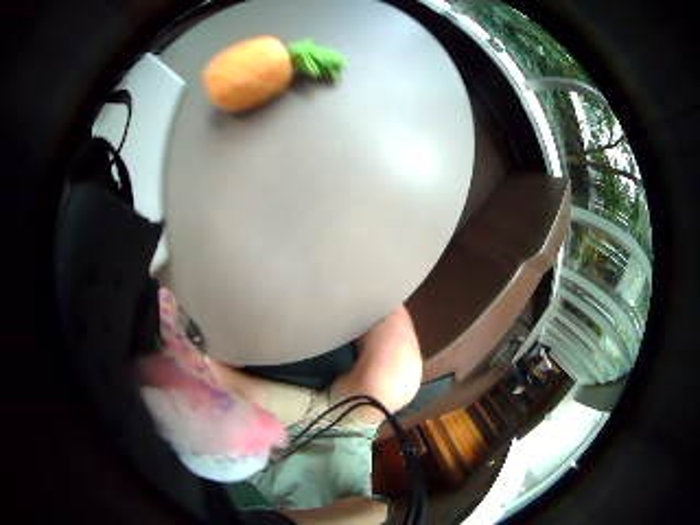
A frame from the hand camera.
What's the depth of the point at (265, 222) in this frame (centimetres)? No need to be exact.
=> Roughly 21 cm.
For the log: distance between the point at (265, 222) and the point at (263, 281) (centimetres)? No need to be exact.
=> Roughly 9 cm.
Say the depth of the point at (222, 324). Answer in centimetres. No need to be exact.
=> Its depth is about 24 cm.
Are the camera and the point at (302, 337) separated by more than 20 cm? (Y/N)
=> Y
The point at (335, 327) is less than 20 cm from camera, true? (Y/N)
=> N
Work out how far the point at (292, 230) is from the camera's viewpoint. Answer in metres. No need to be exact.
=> That's 0.22 m.
